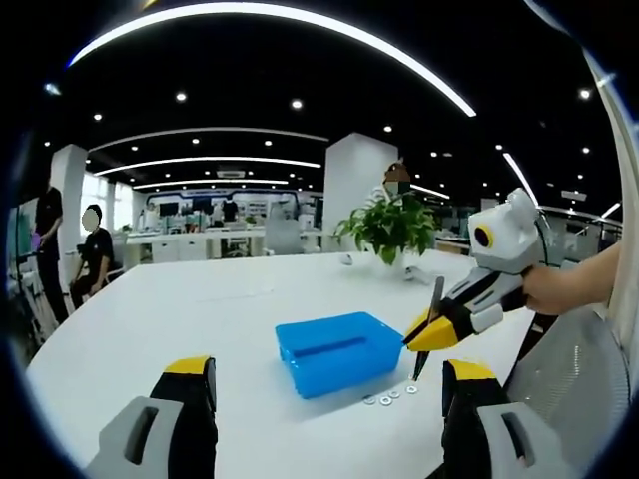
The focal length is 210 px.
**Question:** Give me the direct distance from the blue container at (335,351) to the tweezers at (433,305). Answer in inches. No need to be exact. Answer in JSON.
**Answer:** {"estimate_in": 8}

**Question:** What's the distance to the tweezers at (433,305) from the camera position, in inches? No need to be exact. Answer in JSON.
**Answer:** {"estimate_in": 7}

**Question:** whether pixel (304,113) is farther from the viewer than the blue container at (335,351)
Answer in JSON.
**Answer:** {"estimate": true}

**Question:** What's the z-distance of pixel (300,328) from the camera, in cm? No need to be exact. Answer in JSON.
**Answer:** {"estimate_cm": 32}

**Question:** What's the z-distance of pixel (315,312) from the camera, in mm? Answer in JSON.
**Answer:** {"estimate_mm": 487}

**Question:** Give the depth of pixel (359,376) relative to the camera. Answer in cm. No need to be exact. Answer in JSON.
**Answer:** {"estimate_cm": 25}

